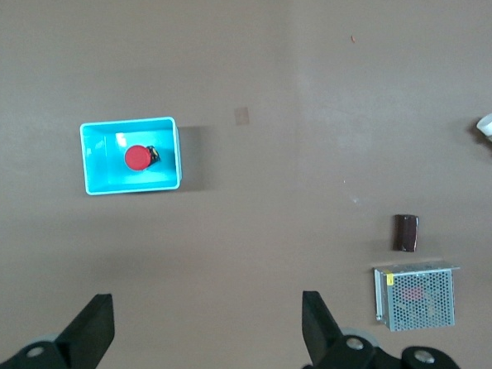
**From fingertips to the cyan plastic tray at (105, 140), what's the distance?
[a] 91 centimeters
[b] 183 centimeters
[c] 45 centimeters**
[c]

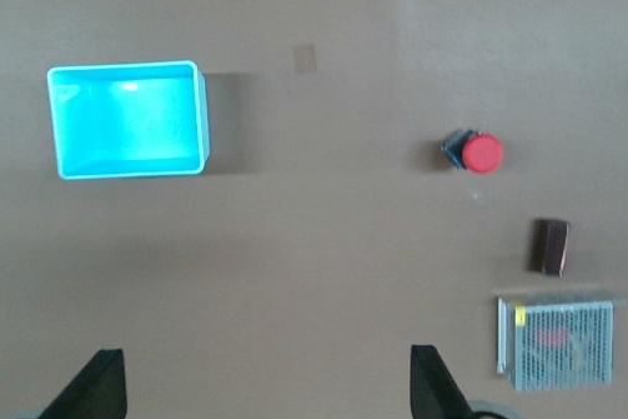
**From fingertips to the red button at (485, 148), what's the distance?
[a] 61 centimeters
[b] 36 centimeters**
[b]

